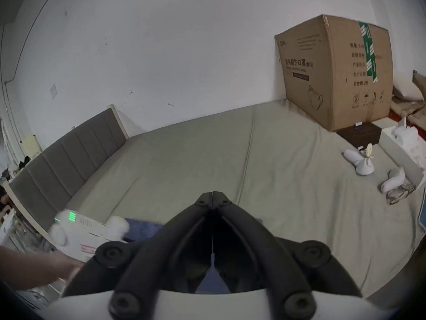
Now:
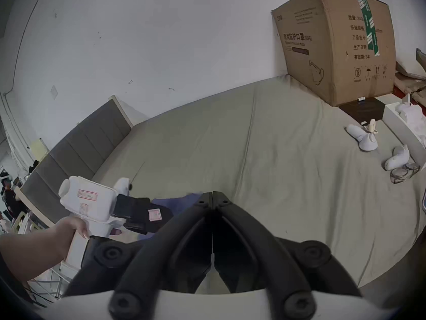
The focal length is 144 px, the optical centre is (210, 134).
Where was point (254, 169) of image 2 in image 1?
[252, 192]
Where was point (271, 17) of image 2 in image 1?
[274, 42]
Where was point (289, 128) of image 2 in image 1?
[287, 153]
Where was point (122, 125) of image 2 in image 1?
[117, 135]
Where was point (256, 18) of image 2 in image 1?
[259, 42]
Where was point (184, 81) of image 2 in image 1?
[184, 99]
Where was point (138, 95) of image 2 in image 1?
[137, 107]
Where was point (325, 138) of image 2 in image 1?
[322, 163]
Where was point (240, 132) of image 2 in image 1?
[238, 154]
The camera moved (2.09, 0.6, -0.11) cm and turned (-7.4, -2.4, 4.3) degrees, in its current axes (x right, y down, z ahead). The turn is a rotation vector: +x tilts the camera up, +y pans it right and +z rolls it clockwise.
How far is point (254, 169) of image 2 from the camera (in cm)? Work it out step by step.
Match in image 1: (252, 192)
Lens distortion: too large to triangulate
Depth ≈ 40.6 cm
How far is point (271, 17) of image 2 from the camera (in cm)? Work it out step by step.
Match in image 1: (274, 42)
Lens distortion: too large to triangulate
Depth ≈ 75.4 cm
